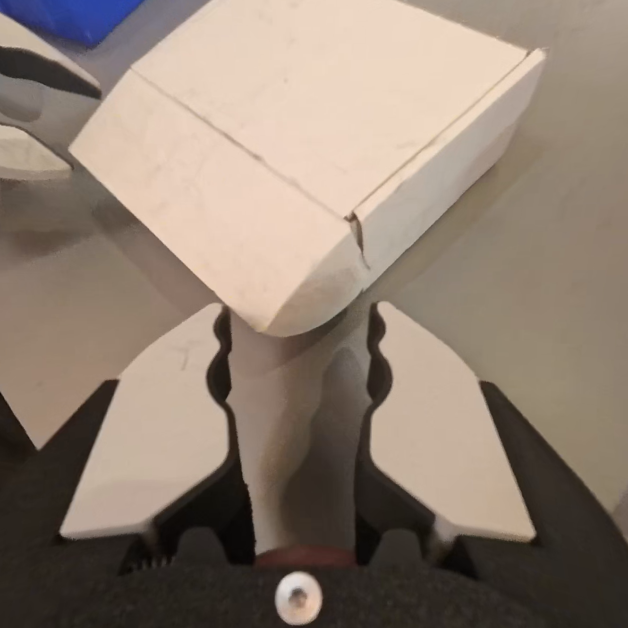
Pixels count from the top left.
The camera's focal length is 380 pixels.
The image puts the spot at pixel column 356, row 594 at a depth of 5 cm.
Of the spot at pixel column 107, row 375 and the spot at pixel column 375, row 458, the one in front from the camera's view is the spot at pixel column 375, row 458.
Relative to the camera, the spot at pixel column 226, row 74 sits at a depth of 17 cm.
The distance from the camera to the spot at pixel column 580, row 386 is 15 cm.
